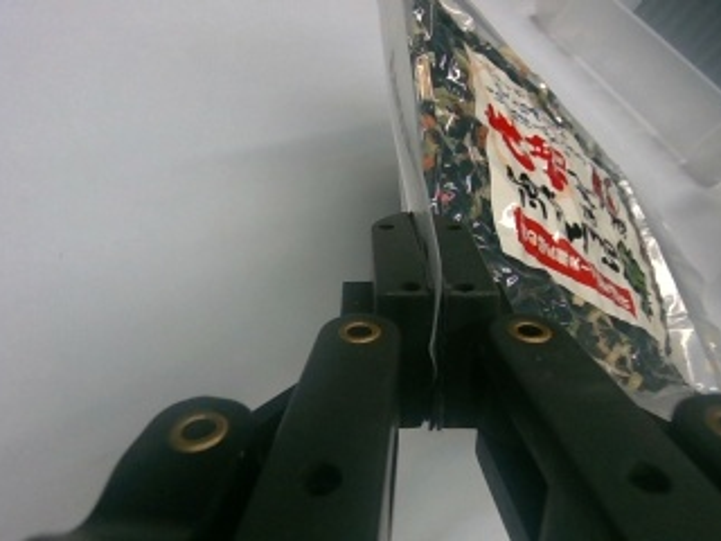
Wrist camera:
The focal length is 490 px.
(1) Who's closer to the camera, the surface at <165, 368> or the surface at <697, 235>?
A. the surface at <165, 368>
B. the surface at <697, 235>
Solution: A.
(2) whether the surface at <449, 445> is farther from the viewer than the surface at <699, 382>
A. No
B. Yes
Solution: A.
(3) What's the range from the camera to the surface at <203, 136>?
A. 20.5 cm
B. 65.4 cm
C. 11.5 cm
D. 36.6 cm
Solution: A.
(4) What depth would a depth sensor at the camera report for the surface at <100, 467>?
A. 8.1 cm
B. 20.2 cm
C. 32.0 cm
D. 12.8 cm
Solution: D.
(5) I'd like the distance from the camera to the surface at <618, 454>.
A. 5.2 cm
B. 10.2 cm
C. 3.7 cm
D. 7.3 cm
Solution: A.
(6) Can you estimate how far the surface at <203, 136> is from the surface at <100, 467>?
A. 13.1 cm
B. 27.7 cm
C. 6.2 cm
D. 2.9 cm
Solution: A.
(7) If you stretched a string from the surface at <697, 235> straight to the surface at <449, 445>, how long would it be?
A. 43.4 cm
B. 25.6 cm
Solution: B.
